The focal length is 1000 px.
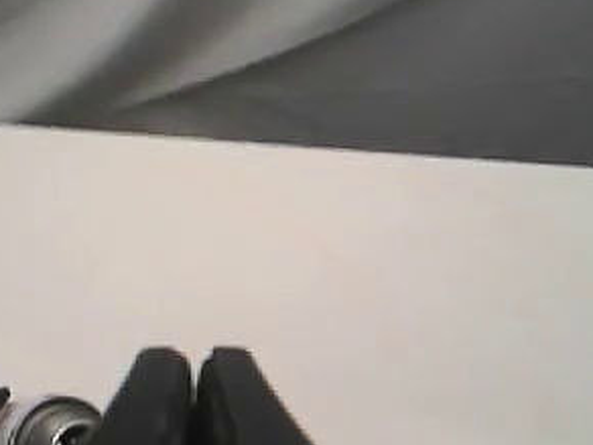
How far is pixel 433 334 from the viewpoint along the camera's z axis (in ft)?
2.127

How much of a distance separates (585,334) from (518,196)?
0.131 metres

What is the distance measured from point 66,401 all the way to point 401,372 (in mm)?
227

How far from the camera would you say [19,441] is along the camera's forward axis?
46.8 cm

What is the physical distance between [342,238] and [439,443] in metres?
0.190

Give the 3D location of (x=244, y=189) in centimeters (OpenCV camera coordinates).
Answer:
(-4.2, -2.6, 80.8)

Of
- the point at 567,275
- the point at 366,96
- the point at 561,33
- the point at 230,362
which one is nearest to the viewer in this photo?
the point at 230,362

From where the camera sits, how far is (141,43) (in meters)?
1.163

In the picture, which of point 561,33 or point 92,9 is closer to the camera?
point 561,33

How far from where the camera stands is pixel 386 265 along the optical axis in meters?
0.703

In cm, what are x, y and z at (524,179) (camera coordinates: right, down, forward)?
(15.9, -3.0, 72.9)

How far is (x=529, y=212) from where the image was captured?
705 millimetres

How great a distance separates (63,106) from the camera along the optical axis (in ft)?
4.181

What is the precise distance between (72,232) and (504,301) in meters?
0.366

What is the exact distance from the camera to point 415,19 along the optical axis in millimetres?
1033

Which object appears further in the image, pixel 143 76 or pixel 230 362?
pixel 143 76

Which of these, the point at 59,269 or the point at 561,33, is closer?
the point at 59,269

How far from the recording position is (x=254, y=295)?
0.715 metres

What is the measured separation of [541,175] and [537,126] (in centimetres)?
36.7

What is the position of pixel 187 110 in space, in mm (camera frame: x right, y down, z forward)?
(-136, -140, 1245)

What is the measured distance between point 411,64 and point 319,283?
44.1 centimetres

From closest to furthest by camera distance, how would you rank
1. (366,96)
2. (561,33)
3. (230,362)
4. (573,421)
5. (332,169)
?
(230,362), (573,421), (332,169), (561,33), (366,96)

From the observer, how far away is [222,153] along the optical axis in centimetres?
85.2
